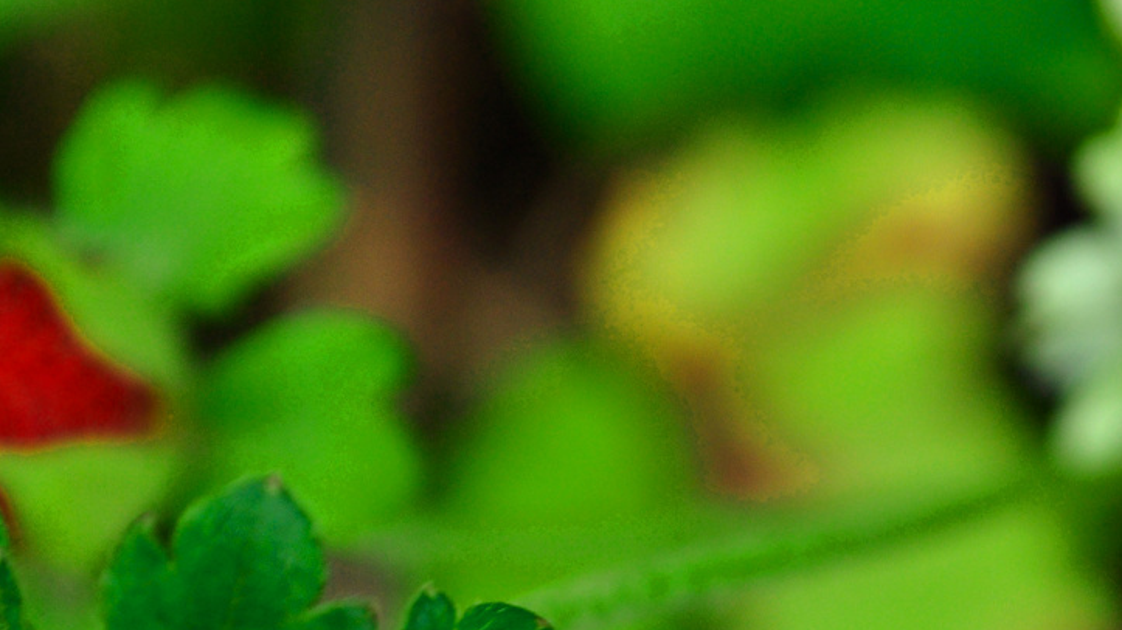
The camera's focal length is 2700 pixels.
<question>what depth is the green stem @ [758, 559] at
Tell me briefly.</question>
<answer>Seen from the camera, the green stem @ [758, 559] lies at a depth of 0.071 m.</answer>
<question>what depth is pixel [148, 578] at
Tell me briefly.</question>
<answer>Seen from the camera, pixel [148, 578] lies at a depth of 0.064 m.</answer>
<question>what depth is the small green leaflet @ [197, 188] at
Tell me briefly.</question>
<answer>Seen from the camera, the small green leaflet @ [197, 188] lies at a depth of 0.077 m.</answer>
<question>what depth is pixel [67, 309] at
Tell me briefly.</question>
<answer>Seen from the camera, pixel [67, 309] lies at a depth of 0.075 m.</answer>
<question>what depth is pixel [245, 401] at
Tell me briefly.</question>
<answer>Seen from the camera, pixel [245, 401] lies at a depth of 0.078 m.</answer>
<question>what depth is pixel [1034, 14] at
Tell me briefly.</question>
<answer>Seen from the camera, pixel [1034, 14] lies at a depth of 0.119 m.</answer>
